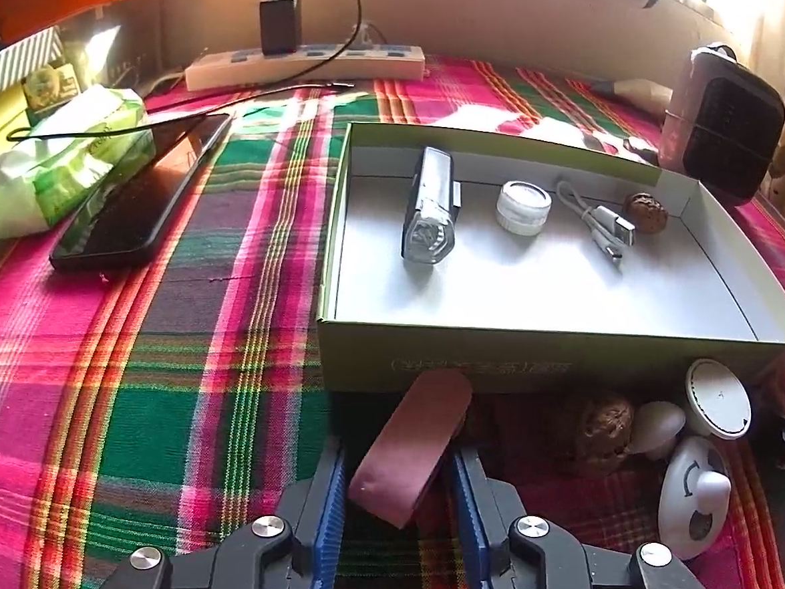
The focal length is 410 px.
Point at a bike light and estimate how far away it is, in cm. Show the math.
Pixel: (429, 207)
Edges: (410, 202), (457, 212)
Apparent size = √((457 - 410)² + (212 - 202)²) = 48 px
Real size ≈ 2.0 cm
Distance = focal length · real size / apparent size = 410 · 2.0 / 48 = 17.1 cm
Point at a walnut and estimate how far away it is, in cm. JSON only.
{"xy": [647, 212], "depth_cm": 20.3}
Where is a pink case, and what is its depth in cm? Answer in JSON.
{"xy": [413, 454], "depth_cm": 10.7}
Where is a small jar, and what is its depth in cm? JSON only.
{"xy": [524, 207], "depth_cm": 19.1}
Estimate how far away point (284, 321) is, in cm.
15.8
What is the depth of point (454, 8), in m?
0.410
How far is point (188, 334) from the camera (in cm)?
15.1
